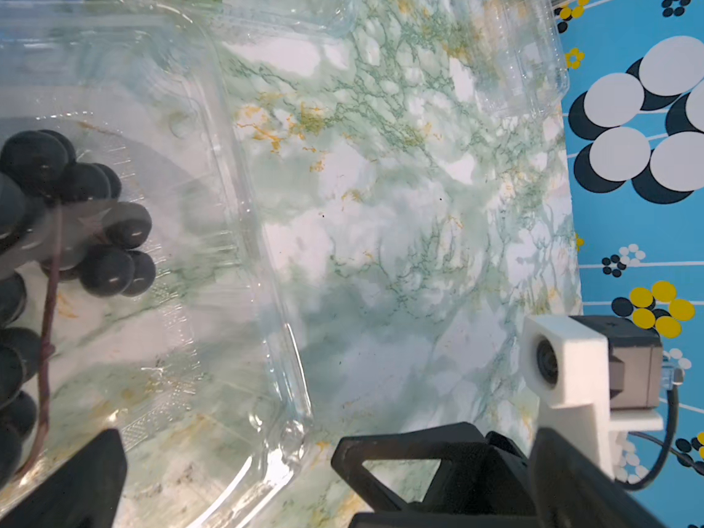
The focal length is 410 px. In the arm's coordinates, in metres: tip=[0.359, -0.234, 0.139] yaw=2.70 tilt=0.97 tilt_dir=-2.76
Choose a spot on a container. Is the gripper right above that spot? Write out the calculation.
Container: at (174, 365)
Spot straight below the gripper: (124, 378)
Error right in the picture: about 0.023 m
Error up in the picture: about 0.003 m
Picture right, in the arm's axes = (cos(yaw), sin(yaw)) = (cos(2.70), sin(2.70)) = (-0.904, 0.427)
Picture up, in the arm's axes = (-sin(yaw), cos(yaw)) = (-0.427, -0.904)
Move = error right * picture right + error up * picture up = 0.023 * (-0.904, 0.427) + 0.003 * (-0.427, -0.904) = (-0.022, 0.007) m
Target = tip + move = (0.359, -0.234) + (-0.022, 0.007) = (0.337, -0.227) m
Length of the move = sqrt((-0.022)^2 + 0.007^2) = 0.023 m
Lined up (within 0.02 m)? 0.023 >= 0.02, so no
